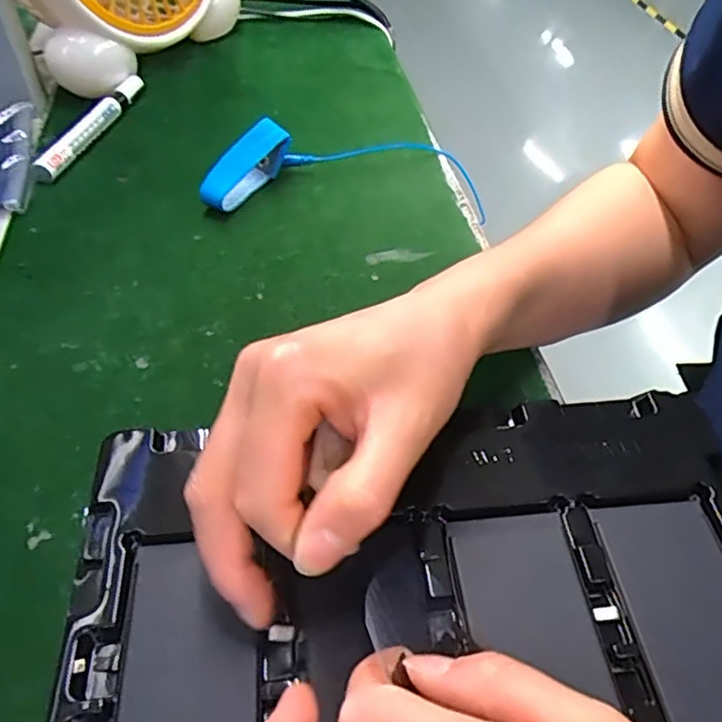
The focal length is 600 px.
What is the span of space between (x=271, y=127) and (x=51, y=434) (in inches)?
9.33

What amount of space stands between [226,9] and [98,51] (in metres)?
0.158

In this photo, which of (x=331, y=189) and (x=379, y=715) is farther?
(x=331, y=189)

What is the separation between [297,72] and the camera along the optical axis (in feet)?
1.738

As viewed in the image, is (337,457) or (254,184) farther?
(254,184)

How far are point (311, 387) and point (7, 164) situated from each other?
0.338m

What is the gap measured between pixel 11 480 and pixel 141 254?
0.156m

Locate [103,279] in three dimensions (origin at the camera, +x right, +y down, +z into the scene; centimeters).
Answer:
(-14.9, -4.7, 34.8)

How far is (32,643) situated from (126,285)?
0.194 meters

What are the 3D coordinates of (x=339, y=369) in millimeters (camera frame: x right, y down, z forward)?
(-7, 3, 195)

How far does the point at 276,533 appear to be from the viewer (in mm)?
190

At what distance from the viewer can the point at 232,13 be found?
1.890 ft

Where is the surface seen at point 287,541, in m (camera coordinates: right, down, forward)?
(-0.023, 0.057, 0.190)

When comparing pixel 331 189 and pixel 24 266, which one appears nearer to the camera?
pixel 24 266

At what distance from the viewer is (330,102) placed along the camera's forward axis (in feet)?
1.661

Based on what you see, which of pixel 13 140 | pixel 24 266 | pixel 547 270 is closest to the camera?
pixel 547 270

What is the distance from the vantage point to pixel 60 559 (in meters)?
0.242

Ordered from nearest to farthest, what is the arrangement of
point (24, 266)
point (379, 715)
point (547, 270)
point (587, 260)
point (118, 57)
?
point (379, 715), point (547, 270), point (587, 260), point (24, 266), point (118, 57)

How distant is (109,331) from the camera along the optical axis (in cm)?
32.2

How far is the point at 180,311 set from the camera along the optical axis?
0.335 metres

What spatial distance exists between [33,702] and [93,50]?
0.448m

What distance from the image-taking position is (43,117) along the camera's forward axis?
45.5 cm

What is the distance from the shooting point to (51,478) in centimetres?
26.5
